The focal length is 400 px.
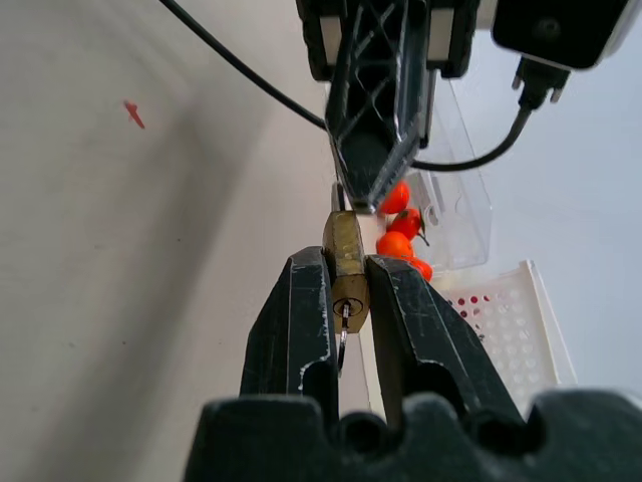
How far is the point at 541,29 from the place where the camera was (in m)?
0.14

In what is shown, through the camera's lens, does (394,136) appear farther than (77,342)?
No

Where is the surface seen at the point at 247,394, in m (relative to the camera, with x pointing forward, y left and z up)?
(0.060, 0.011, -0.024)

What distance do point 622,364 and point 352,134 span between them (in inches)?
23.53

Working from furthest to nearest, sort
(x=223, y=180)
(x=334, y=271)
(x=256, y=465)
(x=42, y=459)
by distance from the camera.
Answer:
1. (x=223, y=180)
2. (x=42, y=459)
3. (x=334, y=271)
4. (x=256, y=465)

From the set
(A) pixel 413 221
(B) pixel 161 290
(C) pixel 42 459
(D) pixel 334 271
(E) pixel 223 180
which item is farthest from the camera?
(A) pixel 413 221

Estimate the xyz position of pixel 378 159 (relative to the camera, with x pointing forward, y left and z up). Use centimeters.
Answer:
(9.9, -1.5, 2.0)

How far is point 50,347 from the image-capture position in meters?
0.14

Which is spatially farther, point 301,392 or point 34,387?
point 34,387

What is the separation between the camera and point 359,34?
0.364 feet

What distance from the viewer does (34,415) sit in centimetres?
12.7

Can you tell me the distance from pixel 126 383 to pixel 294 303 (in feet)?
0.39

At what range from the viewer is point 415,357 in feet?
0.20

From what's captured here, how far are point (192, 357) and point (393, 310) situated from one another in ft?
0.46

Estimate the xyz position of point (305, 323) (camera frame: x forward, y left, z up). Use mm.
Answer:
(66, 2, -14)

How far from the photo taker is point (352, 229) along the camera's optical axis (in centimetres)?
9.9

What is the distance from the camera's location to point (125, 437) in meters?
0.15

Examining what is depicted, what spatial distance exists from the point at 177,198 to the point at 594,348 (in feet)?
1.90

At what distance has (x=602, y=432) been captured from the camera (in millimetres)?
46

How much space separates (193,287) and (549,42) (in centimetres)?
18.0

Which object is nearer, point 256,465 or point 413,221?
point 256,465

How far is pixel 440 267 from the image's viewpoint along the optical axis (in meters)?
0.50

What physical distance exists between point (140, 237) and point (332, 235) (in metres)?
0.11
